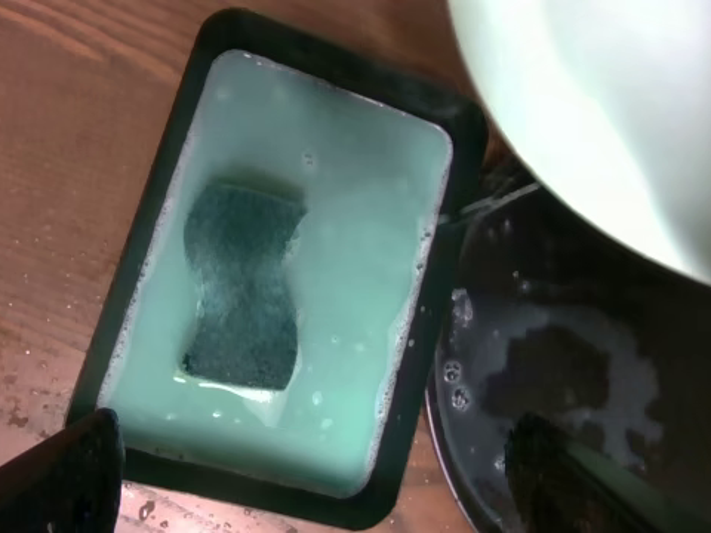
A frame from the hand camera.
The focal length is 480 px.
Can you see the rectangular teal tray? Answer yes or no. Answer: Yes
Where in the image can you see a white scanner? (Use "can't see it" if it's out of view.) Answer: can't see it
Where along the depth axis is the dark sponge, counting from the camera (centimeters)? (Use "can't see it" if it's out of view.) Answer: Roughly 27.7 centimetres.
